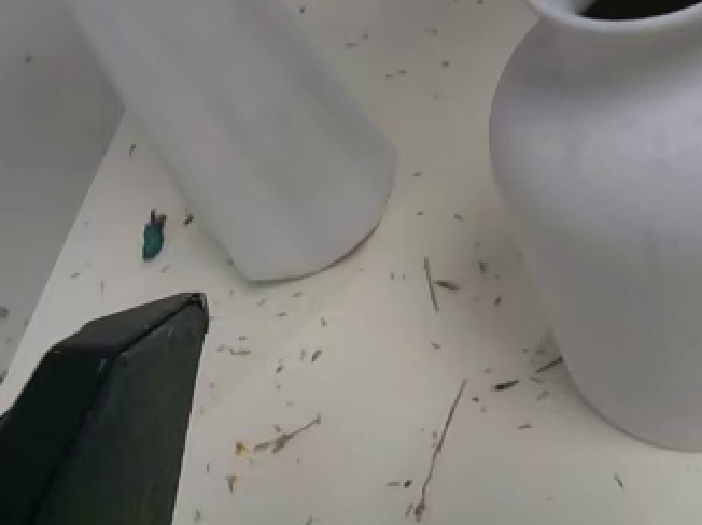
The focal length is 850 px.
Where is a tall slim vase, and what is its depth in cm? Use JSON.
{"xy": [281, 164], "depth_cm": 22.8}
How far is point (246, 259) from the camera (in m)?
0.246
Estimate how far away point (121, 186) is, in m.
0.312
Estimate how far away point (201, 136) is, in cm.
21.8
